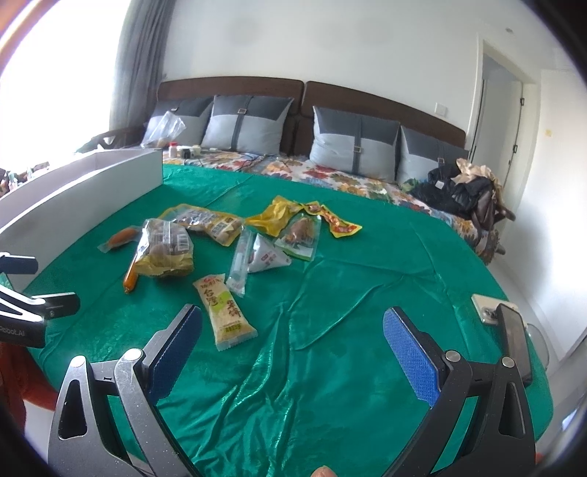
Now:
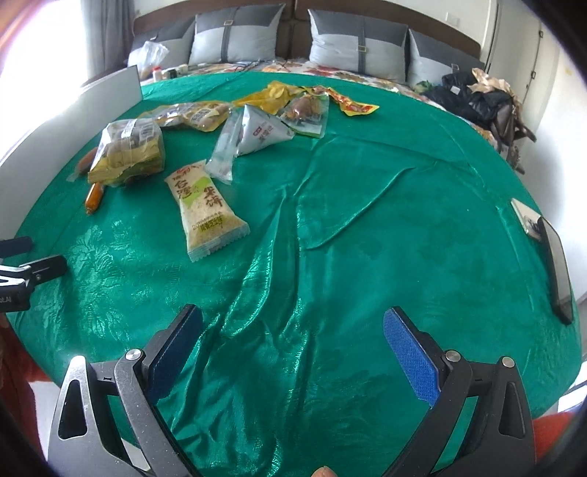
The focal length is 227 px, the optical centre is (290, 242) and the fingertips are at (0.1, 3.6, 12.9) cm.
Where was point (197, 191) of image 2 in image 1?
[222, 302]
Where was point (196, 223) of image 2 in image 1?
[222, 326]
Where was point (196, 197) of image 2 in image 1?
[222, 307]
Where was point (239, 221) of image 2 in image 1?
[251, 328]
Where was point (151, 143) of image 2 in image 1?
[187, 255]
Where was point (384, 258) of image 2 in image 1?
[346, 357]
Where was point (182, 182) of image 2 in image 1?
[209, 291]
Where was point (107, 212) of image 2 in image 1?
[144, 297]
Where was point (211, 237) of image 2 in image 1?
[232, 337]
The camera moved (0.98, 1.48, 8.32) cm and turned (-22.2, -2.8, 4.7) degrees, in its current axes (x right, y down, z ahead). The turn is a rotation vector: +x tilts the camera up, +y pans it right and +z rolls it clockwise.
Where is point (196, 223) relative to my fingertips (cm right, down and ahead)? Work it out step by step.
In image 1: (222, 326)
Lens distortion: small
Corrected for the turn = (222, 326) rotated by (22.2, 2.8, -4.7) degrees = (241, 238)
Parallax in x = 241 - 196 = 45 px
Pixels from centre = 241 - 290 = -49 px
Depth = (focal length · move right - pixels from centre · move ahead) / parallax = (227 · 0.98 - (-49) · 8.32) / 45 = (222.46 - (-407.68)) / 45 = 630.14 / 45 = 14.0 cm
Right of the camera ≈ -6.2 cm
Down from the camera ≈ -1.3 cm
Offset = (right, down, depth) - fingertips = (-6.2, -1.3, 14.0) - (0.1, 3.6, 12.9) = (-6.3, -4.9, 1.1) cm
Between the fingers? no
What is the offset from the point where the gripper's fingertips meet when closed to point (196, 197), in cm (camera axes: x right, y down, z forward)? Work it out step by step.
In image 1: (222, 307)
Lens distortion: small
Corrected for the turn = (222, 307) rotated by (22.2, 2.8, -4.7) degrees = (238, 222)
Parallax in x = 238 - 196 = 42 px
Pixels from centre = 238 - 290 = -52 px
Depth = (focal length · move right - pixels from centre · move ahead) / parallax = (227 · 0.98 - (-52) · 8.32) / 42 = (222.46 - (-432.64)) / 42 = 655.1 / 42 = 15.6 cm
Right of the camera ≈ -6.9 cm
Down from the camera ≈ -3.4 cm
Offset = (right, down, depth) - fingertips = (-6.9, -3.4, 15.6) - (0.1, 3.6, 12.9) = (-7.0, -7.0, 2.7) cm
Between the fingers? no
